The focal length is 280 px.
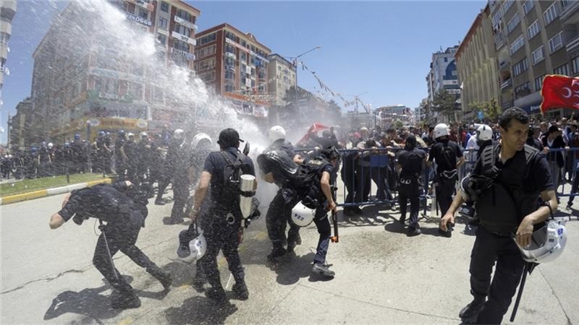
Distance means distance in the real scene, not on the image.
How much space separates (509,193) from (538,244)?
38cm

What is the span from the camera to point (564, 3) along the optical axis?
2386 cm

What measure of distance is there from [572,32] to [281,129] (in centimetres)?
3283

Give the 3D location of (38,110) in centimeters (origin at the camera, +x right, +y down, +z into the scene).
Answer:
(-1531, -316, 1733)

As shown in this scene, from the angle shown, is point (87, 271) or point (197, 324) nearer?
point (197, 324)

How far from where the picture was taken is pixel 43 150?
1686 cm

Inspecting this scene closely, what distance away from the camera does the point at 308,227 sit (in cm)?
522

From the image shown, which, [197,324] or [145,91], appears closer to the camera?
[197,324]

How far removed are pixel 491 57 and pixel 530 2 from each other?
16.0 m

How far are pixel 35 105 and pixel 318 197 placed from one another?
64.4ft

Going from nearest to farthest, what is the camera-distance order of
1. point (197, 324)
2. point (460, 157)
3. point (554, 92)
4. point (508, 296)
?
point (508, 296)
point (197, 324)
point (460, 157)
point (554, 92)

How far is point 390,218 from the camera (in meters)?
5.63

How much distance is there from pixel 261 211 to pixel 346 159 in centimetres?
204

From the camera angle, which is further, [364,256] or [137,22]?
[137,22]

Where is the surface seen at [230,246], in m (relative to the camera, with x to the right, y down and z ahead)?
(-0.62, 0.89, 2.99)

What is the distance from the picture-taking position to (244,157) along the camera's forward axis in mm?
3158

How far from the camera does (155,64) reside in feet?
70.3

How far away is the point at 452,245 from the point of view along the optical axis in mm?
4160

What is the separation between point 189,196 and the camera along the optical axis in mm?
6926

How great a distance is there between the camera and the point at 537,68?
1174 inches

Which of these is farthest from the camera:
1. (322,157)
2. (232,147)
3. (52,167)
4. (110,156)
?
(52,167)

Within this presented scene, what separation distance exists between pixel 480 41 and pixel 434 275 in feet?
192

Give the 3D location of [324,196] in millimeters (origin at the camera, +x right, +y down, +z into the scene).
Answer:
(445, 436, 3596)
